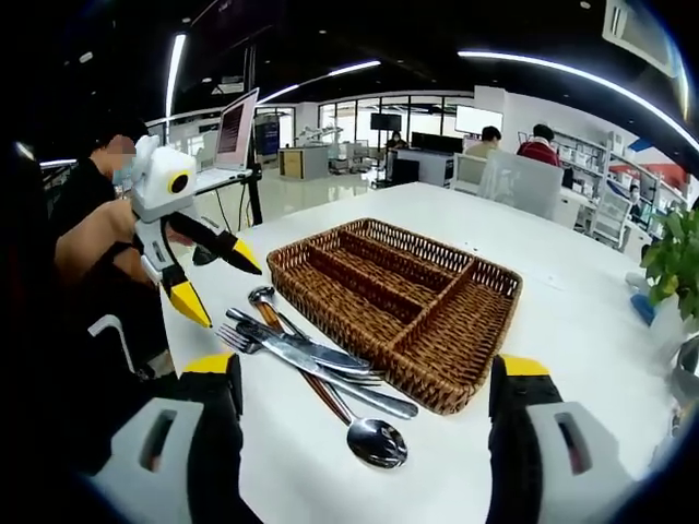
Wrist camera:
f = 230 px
(1) I want the one farther from the camera, pixel 496,171 or pixel 474,282. Answer in JSON.
Solution: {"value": "pixel 496,171"}
(2) Give me the range from the camera to pixel 450,206. I need it in inches. Answer in JSON.
Solution: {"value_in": 31.3}
(3) camera to pixel 501,179 distance pls
I need it in inches. Answer in JSON.
Solution: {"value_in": 38.2}
(4) For pixel 460,312 and pixel 535,376, whose distance to the camera is larger? Answer in JSON.
Solution: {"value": "pixel 460,312"}
(5) Give me the depth of pixel 295,331. I need it in inches. Answer in JSON.
Solution: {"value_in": 11.2}
(6) Length of the straight line joining pixel 501,179 and pixel 460,312 (inches)? Answer in JSON.
Solution: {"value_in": 39.0}
(7) Please estimate how far pixel 496,171 lies from pixel 295,331. I need it in inches. Answer in JSON.
Solution: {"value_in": 46.3}
